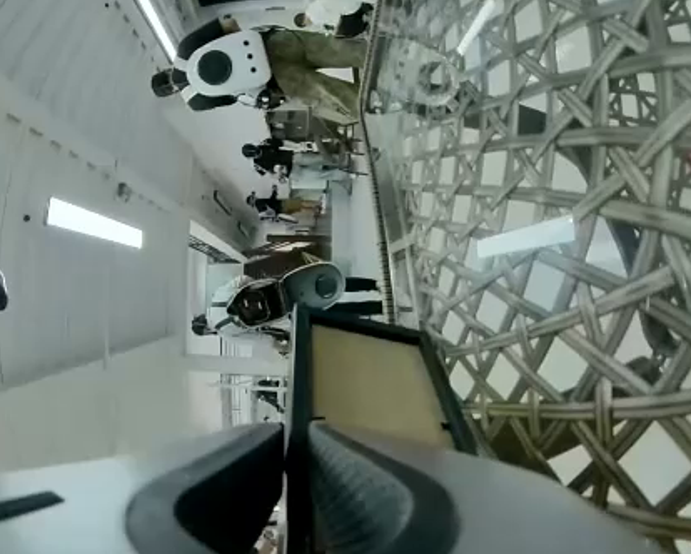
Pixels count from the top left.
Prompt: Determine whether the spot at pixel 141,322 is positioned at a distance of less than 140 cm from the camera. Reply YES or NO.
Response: NO.

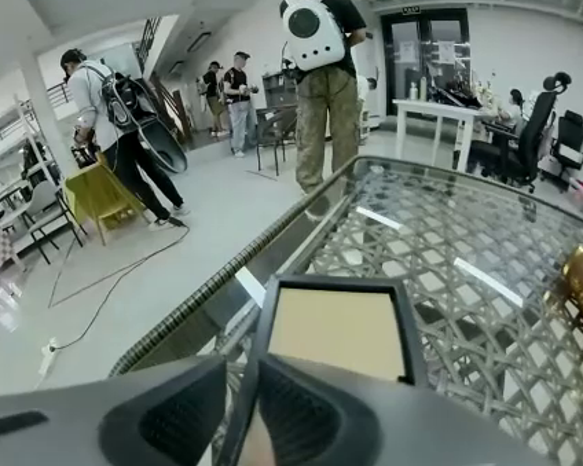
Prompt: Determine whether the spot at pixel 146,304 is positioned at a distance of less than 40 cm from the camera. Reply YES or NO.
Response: NO.

